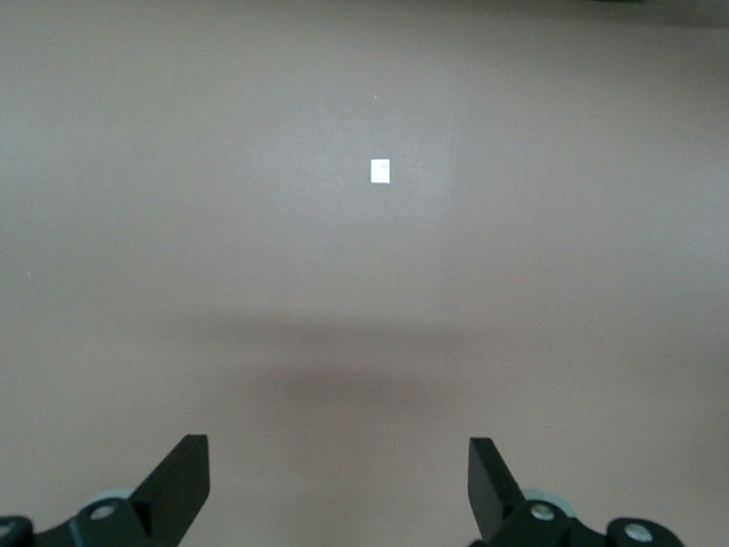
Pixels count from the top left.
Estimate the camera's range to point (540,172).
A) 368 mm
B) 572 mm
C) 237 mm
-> B
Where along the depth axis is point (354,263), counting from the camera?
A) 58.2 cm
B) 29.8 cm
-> A
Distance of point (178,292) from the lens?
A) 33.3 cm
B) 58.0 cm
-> B
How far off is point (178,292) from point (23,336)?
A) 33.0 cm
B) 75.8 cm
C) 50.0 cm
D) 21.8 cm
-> D
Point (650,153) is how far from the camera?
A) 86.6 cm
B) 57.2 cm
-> B
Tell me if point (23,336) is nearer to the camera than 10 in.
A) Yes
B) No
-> B
